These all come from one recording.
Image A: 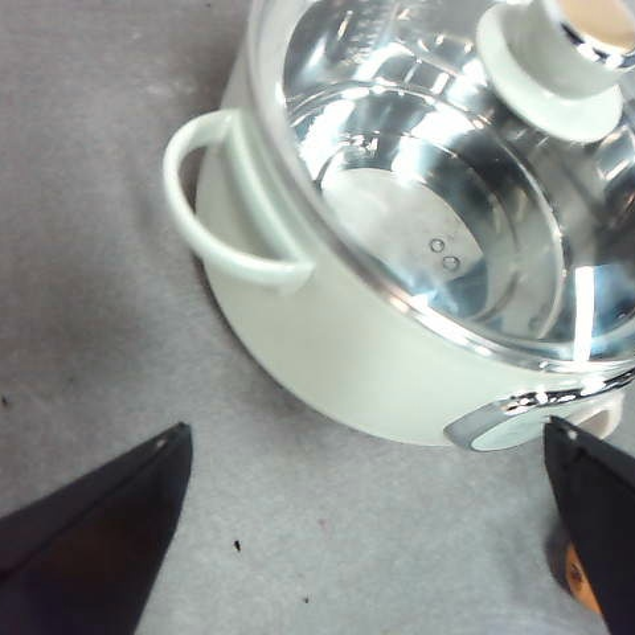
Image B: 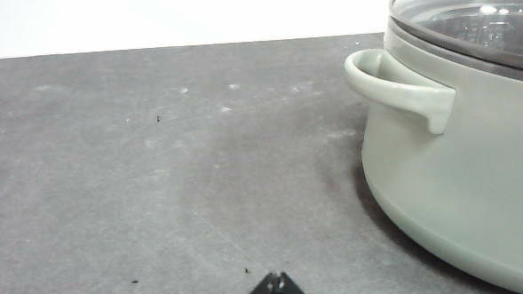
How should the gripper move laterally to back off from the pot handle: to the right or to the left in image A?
Right

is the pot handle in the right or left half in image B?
Right

